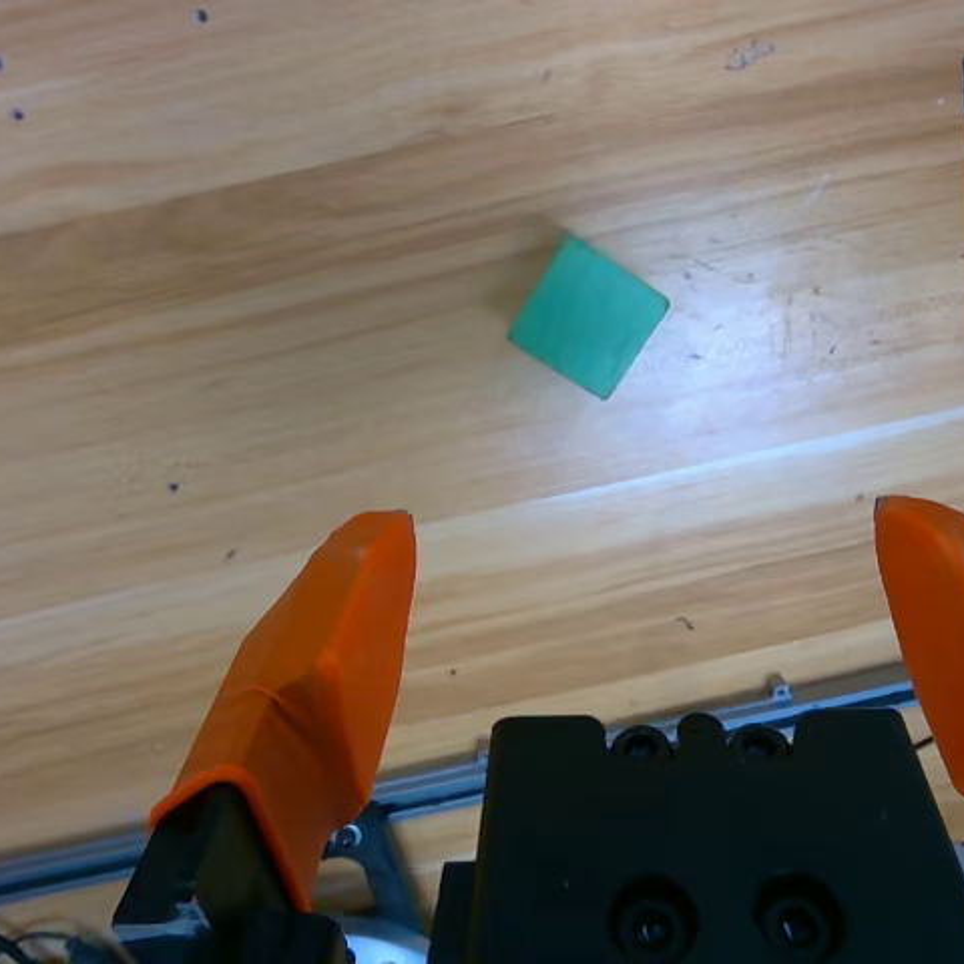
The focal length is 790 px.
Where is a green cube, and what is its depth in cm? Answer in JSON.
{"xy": [591, 314], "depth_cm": 26.0}
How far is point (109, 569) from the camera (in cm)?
31.8
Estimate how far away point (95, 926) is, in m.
0.369
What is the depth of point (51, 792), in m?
0.349
